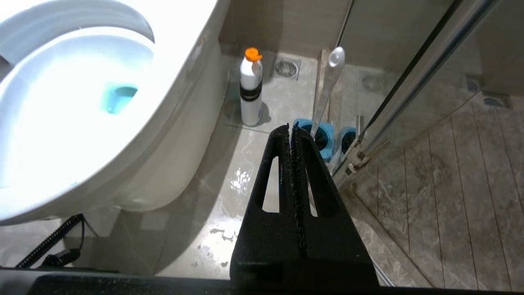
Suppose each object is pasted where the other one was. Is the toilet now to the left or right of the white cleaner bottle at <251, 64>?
right

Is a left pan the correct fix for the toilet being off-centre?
yes

